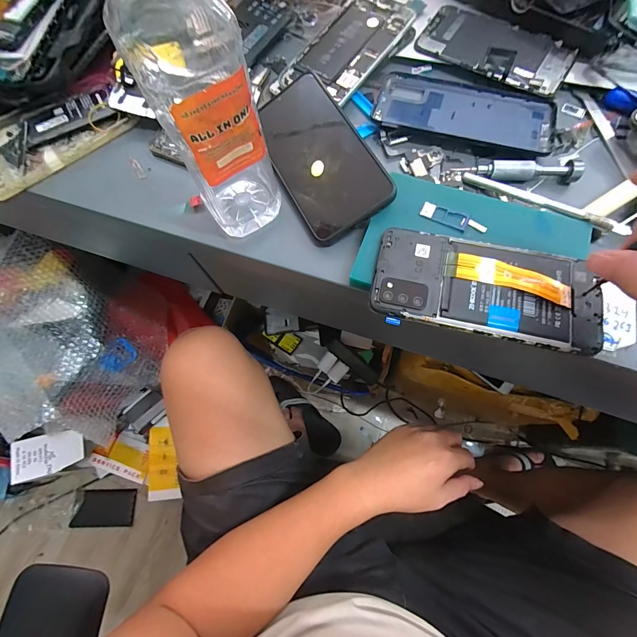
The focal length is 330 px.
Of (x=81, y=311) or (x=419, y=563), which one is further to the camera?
(x=81, y=311)

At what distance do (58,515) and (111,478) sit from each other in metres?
0.16

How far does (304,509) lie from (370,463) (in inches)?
3.33

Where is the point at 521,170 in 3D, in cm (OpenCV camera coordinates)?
(17.4, -12.6, 28.2)

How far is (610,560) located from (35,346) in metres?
0.93

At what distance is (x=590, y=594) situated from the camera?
1.209 ft

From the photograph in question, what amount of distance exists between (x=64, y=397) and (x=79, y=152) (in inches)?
19.94

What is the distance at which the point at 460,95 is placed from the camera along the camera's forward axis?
323mm

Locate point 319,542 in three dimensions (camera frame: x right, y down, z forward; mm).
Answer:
(1, 231, 340)

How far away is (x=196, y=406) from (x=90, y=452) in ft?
2.35

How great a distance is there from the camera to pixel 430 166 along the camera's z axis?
0.30 m

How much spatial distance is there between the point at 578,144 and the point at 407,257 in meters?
0.21

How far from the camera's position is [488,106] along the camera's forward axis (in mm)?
316

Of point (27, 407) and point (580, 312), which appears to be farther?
point (27, 407)

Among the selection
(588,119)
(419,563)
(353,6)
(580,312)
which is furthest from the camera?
(419,563)

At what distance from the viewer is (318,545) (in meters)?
0.34

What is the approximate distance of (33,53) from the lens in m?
0.31

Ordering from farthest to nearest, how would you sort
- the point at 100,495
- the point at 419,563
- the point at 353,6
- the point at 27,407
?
the point at 100,495 > the point at 27,407 > the point at 419,563 > the point at 353,6

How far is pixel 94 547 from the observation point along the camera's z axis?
2.811ft

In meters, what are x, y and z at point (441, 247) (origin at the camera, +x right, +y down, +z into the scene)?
(0.094, -0.054, 0.252)

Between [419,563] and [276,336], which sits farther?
[276,336]

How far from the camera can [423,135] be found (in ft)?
1.02

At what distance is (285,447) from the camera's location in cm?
44.9
